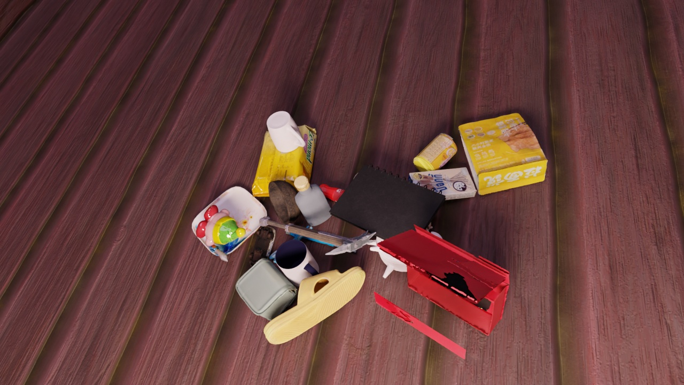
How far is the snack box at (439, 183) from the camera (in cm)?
120.9
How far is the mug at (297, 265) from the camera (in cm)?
116.3
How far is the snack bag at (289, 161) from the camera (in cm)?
140.1
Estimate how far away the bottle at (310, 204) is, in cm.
123.1
